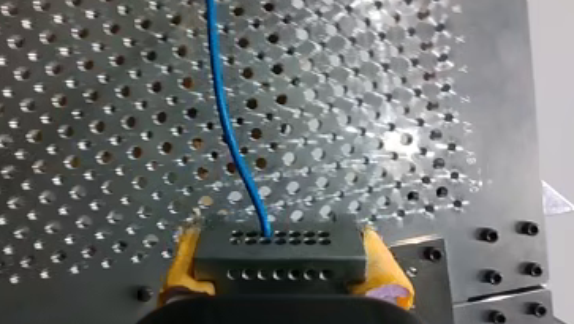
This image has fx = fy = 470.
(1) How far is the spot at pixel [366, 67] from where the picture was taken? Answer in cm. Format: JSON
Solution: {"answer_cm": 32.0}
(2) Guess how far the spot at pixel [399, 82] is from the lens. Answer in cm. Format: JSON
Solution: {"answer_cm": 32.6}
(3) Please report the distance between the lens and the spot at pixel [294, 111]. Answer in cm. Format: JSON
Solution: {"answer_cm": 31.9}
